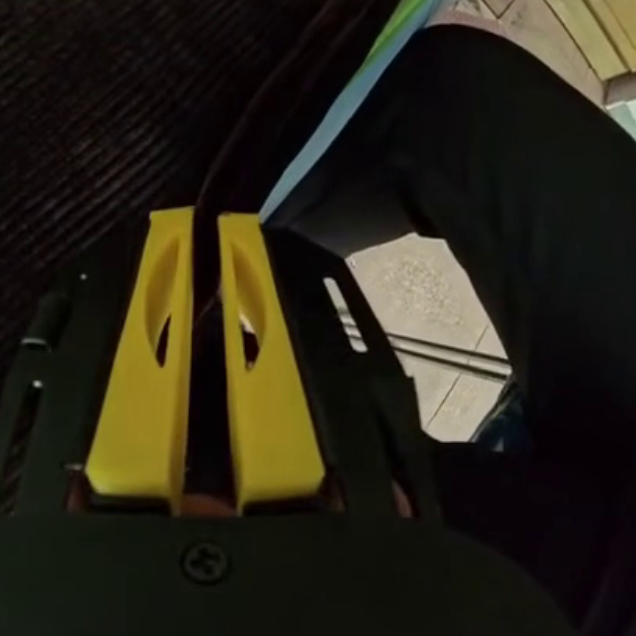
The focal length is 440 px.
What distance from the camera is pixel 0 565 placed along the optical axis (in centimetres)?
4.4

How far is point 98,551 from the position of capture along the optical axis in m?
0.050

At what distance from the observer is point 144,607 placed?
47 mm

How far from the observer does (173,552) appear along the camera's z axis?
0.173 feet

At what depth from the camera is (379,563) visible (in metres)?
0.058
